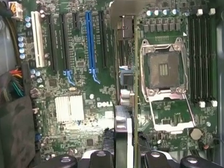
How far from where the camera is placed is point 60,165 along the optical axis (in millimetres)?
94

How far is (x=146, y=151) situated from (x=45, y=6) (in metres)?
0.289

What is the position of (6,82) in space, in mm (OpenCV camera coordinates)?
(-139, -2, 277)

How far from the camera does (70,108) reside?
0.345 metres

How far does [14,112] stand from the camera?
270 mm

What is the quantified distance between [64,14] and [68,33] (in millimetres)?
30

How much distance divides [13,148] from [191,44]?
299 mm

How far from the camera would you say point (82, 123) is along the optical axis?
35.4cm

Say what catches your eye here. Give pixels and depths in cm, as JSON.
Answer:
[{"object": "gpu", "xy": [124, 127], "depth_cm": 13.5}, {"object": "CPU socket", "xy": [163, 69], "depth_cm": 34.3}, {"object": "silver heatsink", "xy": [70, 108], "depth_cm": 34.5}, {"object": "motherboard", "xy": [78, 77], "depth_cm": 34.2}]

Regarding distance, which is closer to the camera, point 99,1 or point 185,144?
point 99,1

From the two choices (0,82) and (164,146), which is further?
(164,146)

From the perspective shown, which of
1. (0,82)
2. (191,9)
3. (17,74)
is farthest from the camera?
(191,9)

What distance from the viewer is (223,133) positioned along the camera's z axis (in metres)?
0.348

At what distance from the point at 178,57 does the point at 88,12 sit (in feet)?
0.536

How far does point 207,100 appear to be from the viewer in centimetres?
34.4

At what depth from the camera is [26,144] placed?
300 mm

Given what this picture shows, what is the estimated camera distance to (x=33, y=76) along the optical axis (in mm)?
334

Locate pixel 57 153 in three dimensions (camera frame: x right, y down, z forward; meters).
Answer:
(-0.093, 0.118, 0.361)
